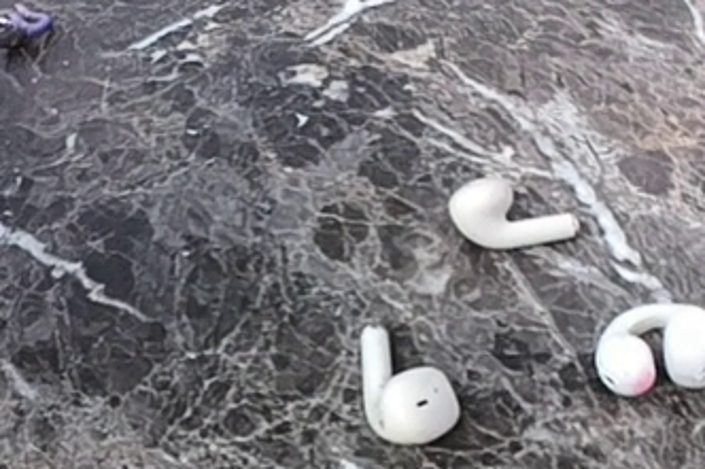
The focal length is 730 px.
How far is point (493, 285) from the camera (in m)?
0.167
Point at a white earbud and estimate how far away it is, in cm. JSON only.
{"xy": [408, 404], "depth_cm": 14.1}
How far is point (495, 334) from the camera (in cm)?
16.0
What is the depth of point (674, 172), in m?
0.175
